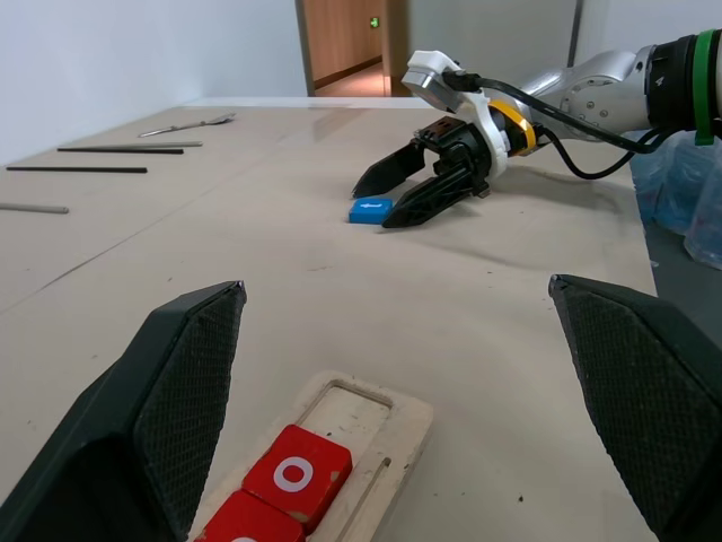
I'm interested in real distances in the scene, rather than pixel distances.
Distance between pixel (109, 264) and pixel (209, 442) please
approx. 0.316 metres
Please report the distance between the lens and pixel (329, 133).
approx. 0.625 metres
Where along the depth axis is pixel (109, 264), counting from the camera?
approx. 0.343 metres
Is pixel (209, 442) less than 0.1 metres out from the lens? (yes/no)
yes
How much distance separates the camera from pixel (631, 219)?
approx. 0.345 metres
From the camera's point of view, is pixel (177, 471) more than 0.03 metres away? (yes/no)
yes
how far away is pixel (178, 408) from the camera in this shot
approx. 0.068 metres
